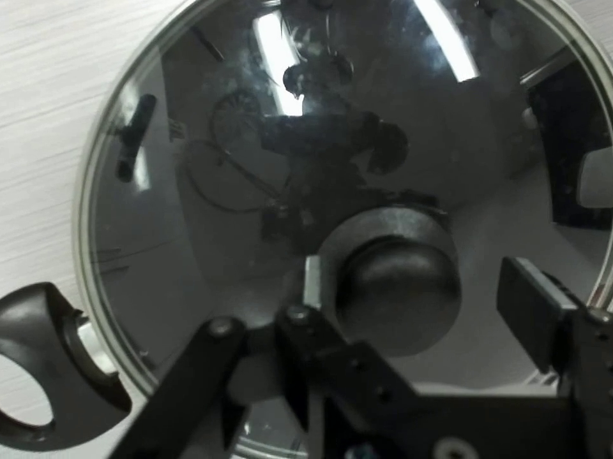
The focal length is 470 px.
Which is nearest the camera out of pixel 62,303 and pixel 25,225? Pixel 62,303 is nearer.
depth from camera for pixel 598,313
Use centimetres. Somewhere near 12.2 centimeters.
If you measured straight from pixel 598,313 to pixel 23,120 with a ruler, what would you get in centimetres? The distance is about 31.7 centimeters.
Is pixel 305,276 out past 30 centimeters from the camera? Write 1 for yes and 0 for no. 0
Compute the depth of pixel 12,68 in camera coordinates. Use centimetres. 28.6 centimeters from the camera.
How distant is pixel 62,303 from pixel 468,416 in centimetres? Around 20.8 centimeters, point to point.
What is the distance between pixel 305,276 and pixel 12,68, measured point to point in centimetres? Just about 24.6 centimeters.
